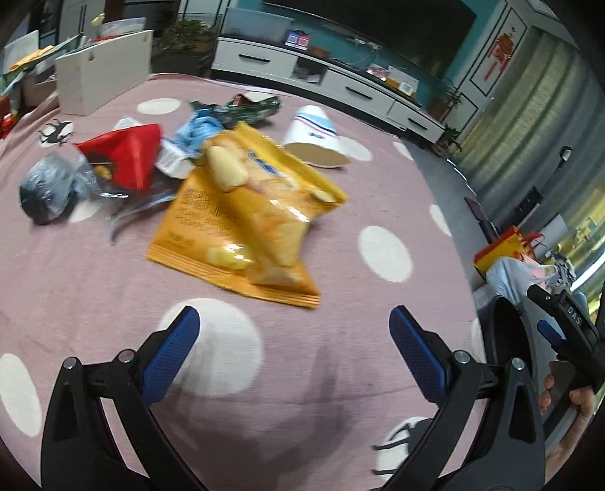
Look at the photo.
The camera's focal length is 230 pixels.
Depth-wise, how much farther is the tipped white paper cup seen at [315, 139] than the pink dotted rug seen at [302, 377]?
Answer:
4.6 in
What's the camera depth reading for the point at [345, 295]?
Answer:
7.5 in
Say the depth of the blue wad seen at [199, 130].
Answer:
7.6 in
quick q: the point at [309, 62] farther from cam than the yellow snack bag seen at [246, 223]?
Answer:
yes
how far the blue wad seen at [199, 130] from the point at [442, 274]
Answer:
12.7 in
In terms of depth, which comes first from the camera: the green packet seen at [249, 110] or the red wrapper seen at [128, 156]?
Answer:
the red wrapper
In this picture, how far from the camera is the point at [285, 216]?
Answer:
5.5 in
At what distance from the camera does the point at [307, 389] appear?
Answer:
5.4 in
